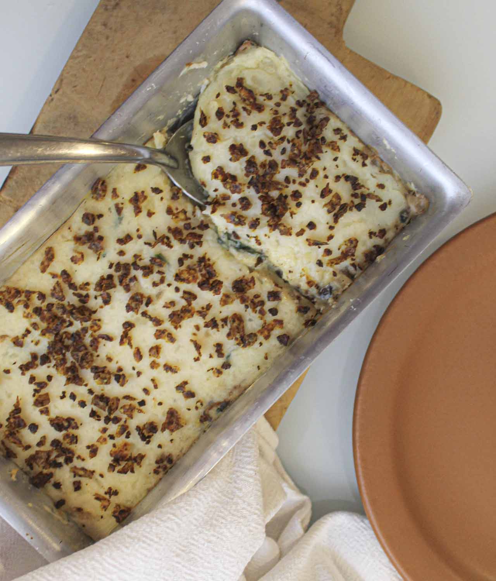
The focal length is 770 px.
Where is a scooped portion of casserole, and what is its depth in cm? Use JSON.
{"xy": [293, 177], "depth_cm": 42.4}
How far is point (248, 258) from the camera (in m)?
0.439
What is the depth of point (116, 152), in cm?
39.0
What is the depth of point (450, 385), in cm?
46.2
